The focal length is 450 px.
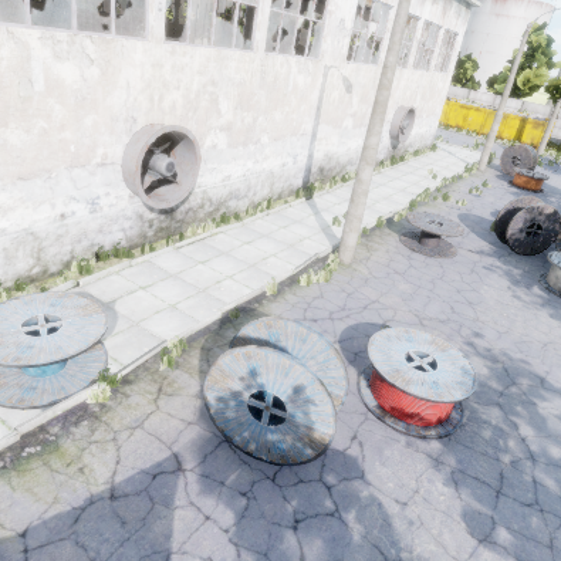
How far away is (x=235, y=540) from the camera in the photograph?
6.35 metres

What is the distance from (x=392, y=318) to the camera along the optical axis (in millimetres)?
11595

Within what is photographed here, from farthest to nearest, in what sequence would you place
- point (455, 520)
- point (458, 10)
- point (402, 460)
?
point (458, 10) > point (402, 460) > point (455, 520)

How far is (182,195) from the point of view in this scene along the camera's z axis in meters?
12.4

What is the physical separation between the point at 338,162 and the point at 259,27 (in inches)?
355

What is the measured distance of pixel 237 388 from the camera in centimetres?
697

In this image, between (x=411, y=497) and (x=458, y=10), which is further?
(x=458, y=10)

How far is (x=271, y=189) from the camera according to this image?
17256 mm

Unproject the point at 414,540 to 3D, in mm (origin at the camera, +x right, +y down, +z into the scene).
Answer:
(1877, 3579, 6696)

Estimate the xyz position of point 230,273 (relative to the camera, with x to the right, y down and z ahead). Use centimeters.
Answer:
(-132, -25, 1236)

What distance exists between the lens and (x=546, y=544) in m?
6.92

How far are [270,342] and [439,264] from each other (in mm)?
9340

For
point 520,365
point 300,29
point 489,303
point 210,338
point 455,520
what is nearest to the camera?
point 455,520

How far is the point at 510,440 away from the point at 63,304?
8.63 meters

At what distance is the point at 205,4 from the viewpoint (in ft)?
47.8

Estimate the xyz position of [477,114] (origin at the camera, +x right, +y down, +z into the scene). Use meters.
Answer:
(19.61, -16.57, 42.94)

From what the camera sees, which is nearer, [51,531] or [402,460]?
[51,531]

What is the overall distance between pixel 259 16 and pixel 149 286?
861 cm

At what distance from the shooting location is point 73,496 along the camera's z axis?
21.5 feet

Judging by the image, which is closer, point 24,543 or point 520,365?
point 24,543

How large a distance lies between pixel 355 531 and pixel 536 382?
19.5ft

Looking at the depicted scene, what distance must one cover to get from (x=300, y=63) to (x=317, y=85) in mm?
1677

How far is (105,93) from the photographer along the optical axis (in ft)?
32.6
